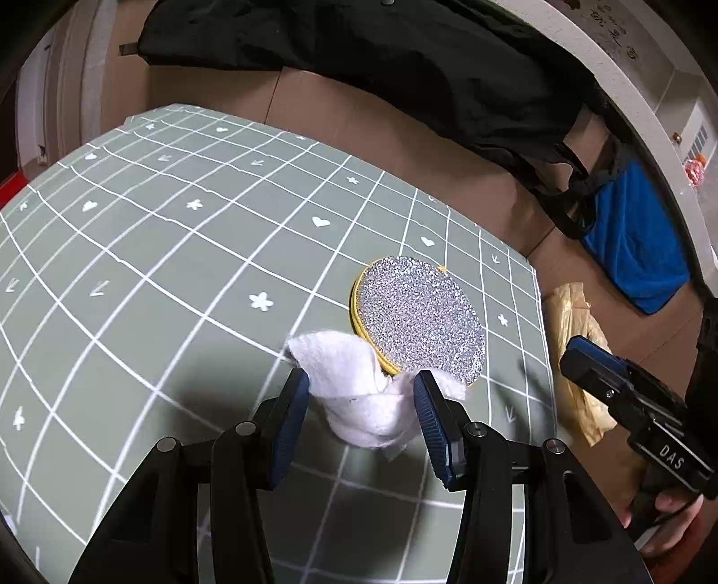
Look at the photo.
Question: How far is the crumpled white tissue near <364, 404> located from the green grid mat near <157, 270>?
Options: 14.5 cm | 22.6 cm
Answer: 14.5 cm

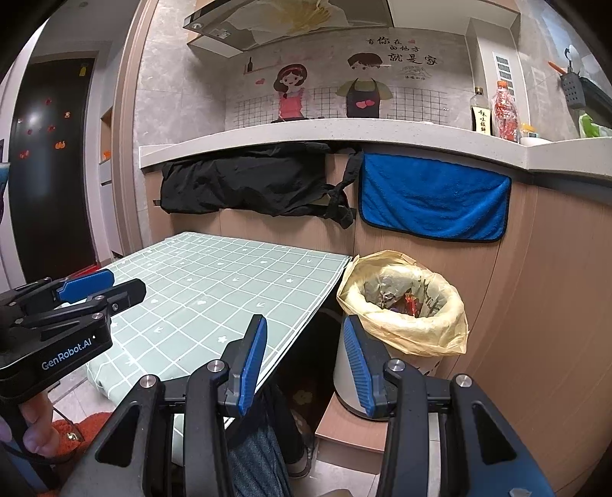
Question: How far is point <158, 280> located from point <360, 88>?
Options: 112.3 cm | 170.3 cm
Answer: 112.3 cm

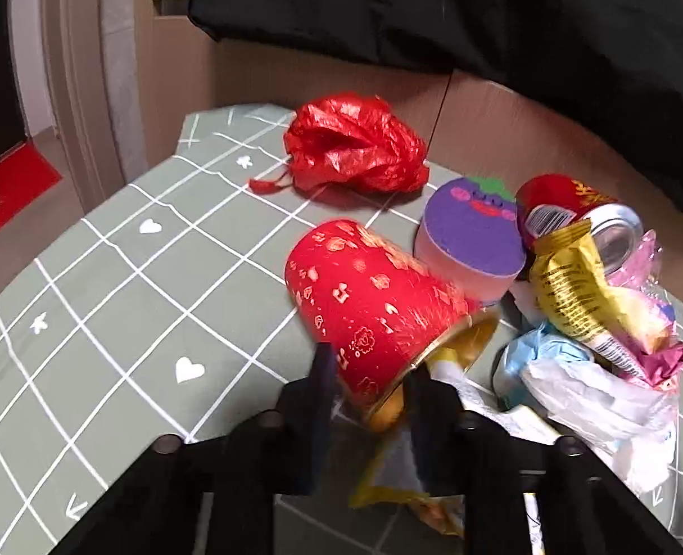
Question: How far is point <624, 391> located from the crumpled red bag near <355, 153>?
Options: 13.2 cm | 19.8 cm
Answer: 19.8 cm

